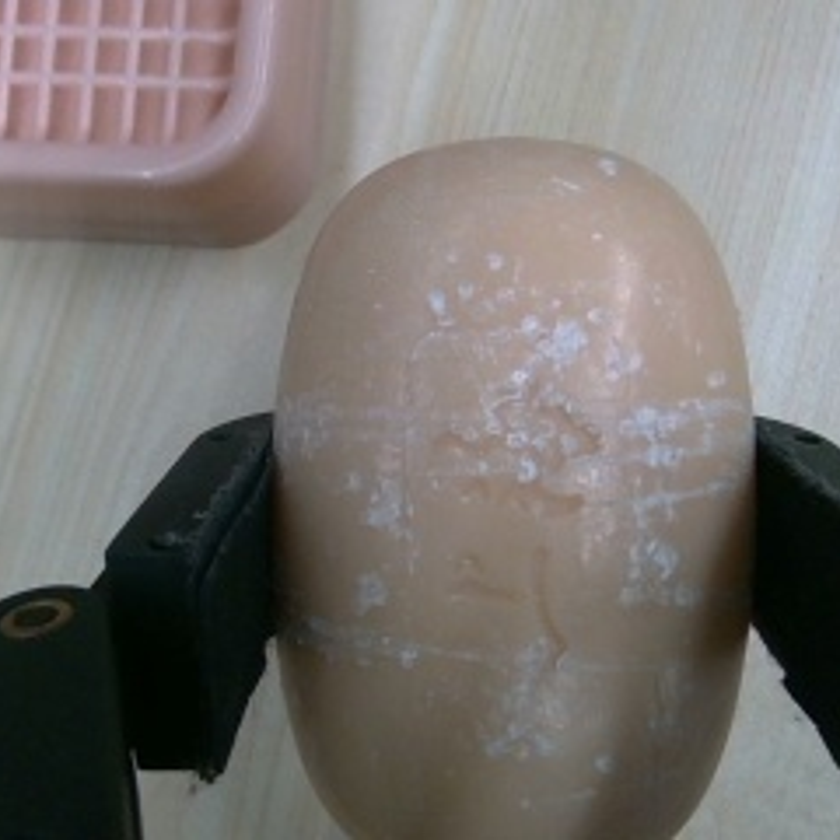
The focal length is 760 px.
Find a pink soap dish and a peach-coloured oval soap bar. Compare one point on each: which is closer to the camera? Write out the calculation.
Pink soap dish: pixel (78, 117), depth ≈ 14.7 cm
Peach-coloured oval soap bar: pixel (516, 400), depth ≈ 7.3 cm
Compare the depths: 7.3 < 14.7
Closer to the camera: peach-coloured oval soap bar
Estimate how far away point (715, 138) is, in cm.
16.2
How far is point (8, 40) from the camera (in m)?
0.149
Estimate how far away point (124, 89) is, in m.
0.144
